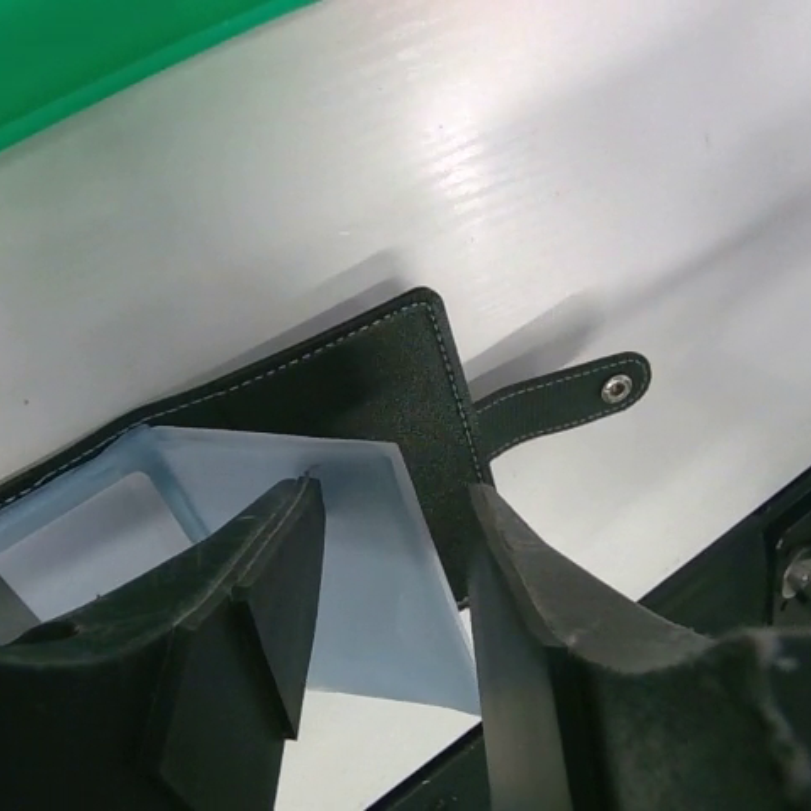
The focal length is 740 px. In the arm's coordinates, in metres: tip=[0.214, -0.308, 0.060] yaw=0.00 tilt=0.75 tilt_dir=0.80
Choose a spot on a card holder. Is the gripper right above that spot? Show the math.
Card holder: at (360, 384)
Where the gripper would land: (373, 481)
Gap right in the picture ~ 0.012 m
Gap up in the picture ~ 0.011 m
Picture right, in the arm's axes = (cos(yaw), sin(yaw)) = (cos(0.00), sin(0.00)) = (1.000, 0.000)
Picture up, in the arm's axes = (-sin(yaw), cos(yaw)) = (0.000, 1.000)
Move = gap right * picture right + gap up * picture up = 0.012 * (1.000, 0.000) + 0.011 * (0.000, 1.000) = (0.012, 0.011) m
Target = tip + move = (0.214, -0.308) + (0.012, 0.011) = (0.226, -0.297) m
Length of the move = sqrt(0.012**2 + 0.011**2) = 0.016 m
Lined up (within 0.02 m)? 0.016 < 0.02, so yes
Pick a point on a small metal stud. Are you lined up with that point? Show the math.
Small metal stud: at (620, 384)
Where the gripper would land: (373, 481)
Gap right in the picture ~ 0.105 m
Gap up in the picture ~ -0.006 m (measured parallel to the ground, though from here the point appears above the landing spot)
Picture right, in the arm's axes = (cos(yaw), sin(yaw)) = (cos(0.00), sin(0.00)) = (1.000, 0.000)
Picture up, in the arm's axes = (-sin(yaw), cos(yaw)) = (0.000, 1.000)
Move = gap right * picture right + gap up * picture up = 0.105 * (1.000, 0.000) + (-0.006) * (0.000, 1.000) = (0.105, -0.006) m
Target = tip + move = (0.214, -0.308) + (0.105, -0.006) = (0.319, -0.314) m
Length of the move = sqrt(0.105**2 + (-0.006)**2) = 0.105 m
Lined up (within 0.02 m)? 0.105 >= 0.02, so no
